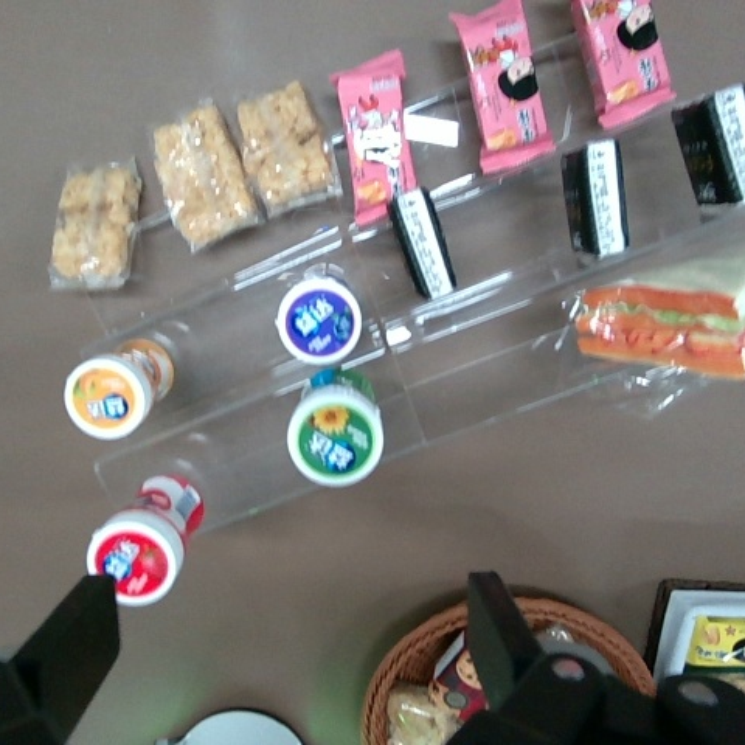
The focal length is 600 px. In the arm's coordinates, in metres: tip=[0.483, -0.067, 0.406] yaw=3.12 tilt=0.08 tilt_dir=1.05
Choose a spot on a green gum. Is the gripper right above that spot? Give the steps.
Green gum: at (337, 435)
Spot straight below the gripper: (332, 402)
Error right in the image ≈ 0.002 m
Error up in the image ≈ -0.019 m
Image right, in the arm's axes = (cos(yaw), sin(yaw)) = (cos(3.12), sin(3.12)) = (-1.000, 0.022)
Image up, in the arm's axes = (-sin(yaw), cos(yaw)) = (-0.022, -1.000)
Move = error right × image right + error up × image up = 0.002 × (-1.000, 0.022) + (-0.019) × (-0.022, -1.000) = (-0.002, 0.019) m
Goal = tip + move = (0.483, -0.067) + (-0.002, 0.019) = (0.481, -0.048) m
Length of the move = √((-0.002)² + 0.019²) = 0.019 m
Lined up (within 0.02 m)? 0.019 < 0.02, so yes
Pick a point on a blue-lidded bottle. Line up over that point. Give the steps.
Blue-lidded bottle: at (317, 318)
Spot straight below the gripper: (332, 402)
Error right in the image ≈ -0.012 m
Error up in the image ≈ 0.041 m
Image right, in the arm's axes = (cos(yaw), sin(yaw)) = (cos(3.12), sin(3.12)) = (-1.000, 0.022)
Image up, in the arm's axes = (-sin(yaw), cos(yaw)) = (-0.022, -1.000)
Move = error right × image right + error up × image up = -0.012 × (-1.000, 0.022) + 0.041 × (-0.022, -1.000) = (0.011, -0.041) m
Goal = tip + move = (0.483, -0.067) + (0.011, -0.041) = (0.494, -0.108) m
Length of the move = √(0.011² + (-0.041)²) = 0.042 m
Already lined up (within 0.02 m)? 0.042 ≥ 0.02, so no
